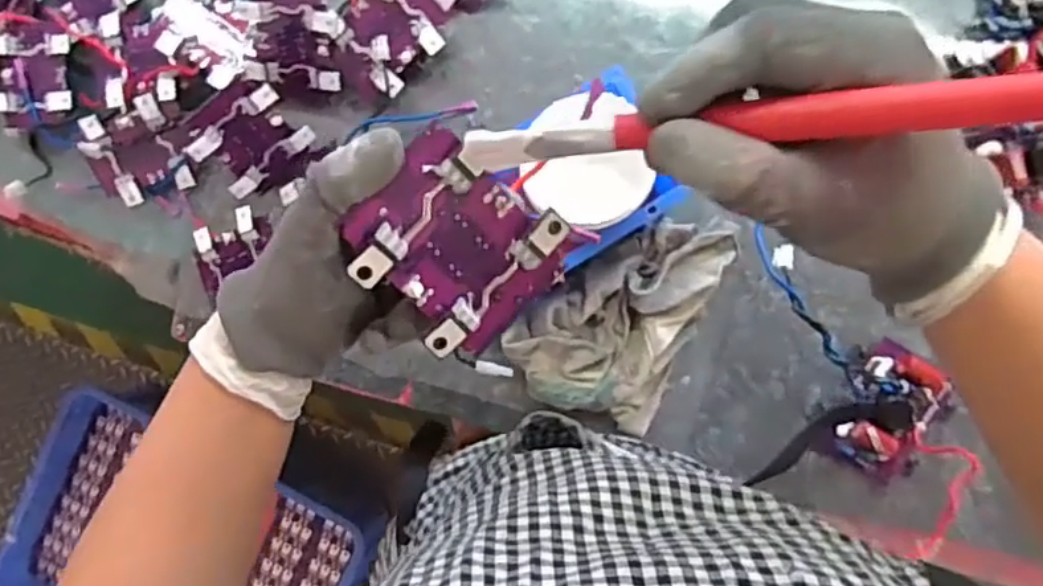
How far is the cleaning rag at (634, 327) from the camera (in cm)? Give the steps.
Endpoints: (662, 218), (564, 410)
True size ≈ 17.5 cm
Apparent size = √((662 − 564)² + (410 − 218)²) = 216 px
Focal length ≈ 760 px
Depth = focal length × true size ÷ apparent size = 760 × 17.5 ÷ 216 = 61.6 cm
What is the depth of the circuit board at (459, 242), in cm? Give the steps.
Endpoints: (405, 149), (555, 284)
True size ≈ 9.0 cm
Apparent size = √((555 − 405)² + (284 − 149)²) = 202 px
Depth = focal length × true size ÷ apparent size = 760 × 9.0 ÷ 202 = 33.9 cm
